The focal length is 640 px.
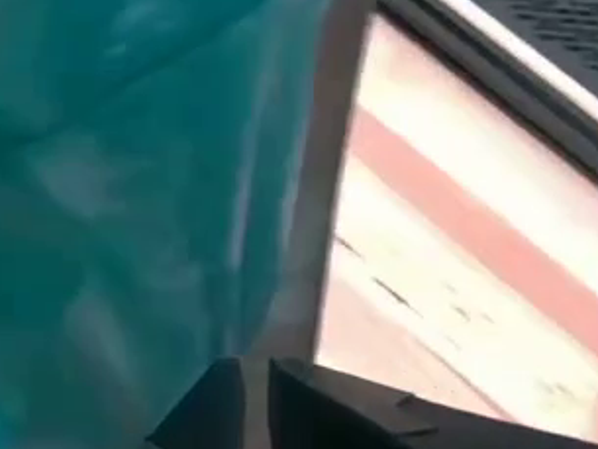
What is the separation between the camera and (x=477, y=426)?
0.237ft

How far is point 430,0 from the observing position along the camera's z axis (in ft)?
1.343

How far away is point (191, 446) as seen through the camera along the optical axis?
7.1 cm

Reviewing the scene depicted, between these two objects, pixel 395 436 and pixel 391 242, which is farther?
pixel 391 242

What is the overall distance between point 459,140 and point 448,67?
46mm

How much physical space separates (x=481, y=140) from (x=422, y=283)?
95mm

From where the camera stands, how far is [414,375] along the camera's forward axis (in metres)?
0.378

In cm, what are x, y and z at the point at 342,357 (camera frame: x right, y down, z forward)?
(2.4, 7.8, 37.3)

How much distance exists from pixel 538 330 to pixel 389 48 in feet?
0.626

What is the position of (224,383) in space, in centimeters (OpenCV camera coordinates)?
(-1.1, 2.3, 9.1)

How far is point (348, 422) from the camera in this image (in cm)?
8.0

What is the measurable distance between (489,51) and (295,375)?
354 millimetres

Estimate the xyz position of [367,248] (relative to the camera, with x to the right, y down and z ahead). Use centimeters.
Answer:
(3.8, 1.5, 38.7)

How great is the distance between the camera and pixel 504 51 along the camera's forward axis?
16.10 inches

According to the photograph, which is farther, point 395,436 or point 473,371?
point 473,371

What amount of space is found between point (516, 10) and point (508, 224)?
0.324 metres

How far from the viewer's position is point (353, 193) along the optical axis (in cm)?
39.2

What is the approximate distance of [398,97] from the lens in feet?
1.334

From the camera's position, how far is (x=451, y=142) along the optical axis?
1.334ft

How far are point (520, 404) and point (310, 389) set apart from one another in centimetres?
33.1
